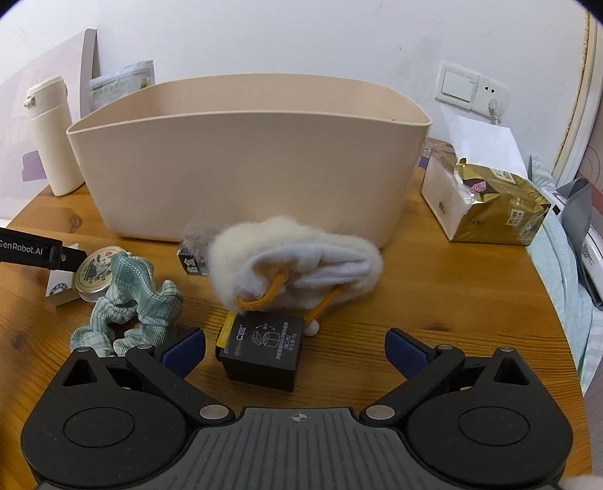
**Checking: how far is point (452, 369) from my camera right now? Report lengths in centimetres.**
7.3 centimetres.

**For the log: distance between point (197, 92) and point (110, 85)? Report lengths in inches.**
6.9 inches.

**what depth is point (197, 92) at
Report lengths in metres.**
0.291 metres.

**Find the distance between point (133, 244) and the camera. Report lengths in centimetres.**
23.0 centimetres.

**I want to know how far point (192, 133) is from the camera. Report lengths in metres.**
0.144 metres.

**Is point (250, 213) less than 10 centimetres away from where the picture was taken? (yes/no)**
No.

